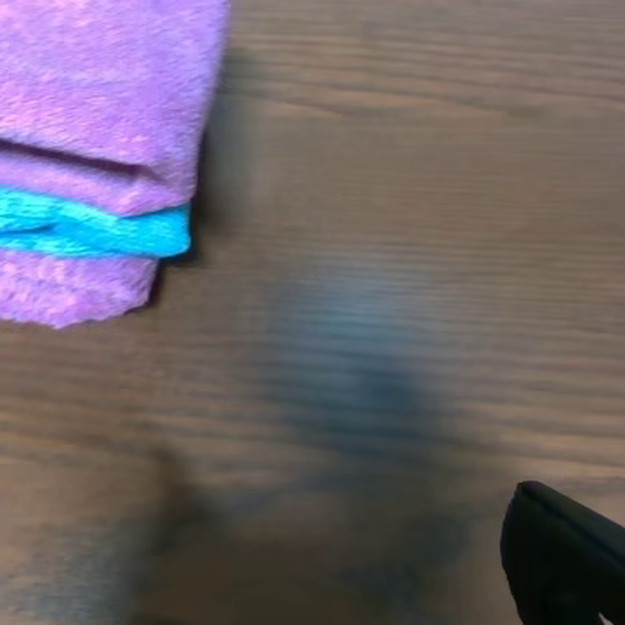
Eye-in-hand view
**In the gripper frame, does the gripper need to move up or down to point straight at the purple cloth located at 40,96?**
up

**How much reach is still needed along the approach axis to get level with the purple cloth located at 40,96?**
0.103 meters

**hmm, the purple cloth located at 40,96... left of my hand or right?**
left

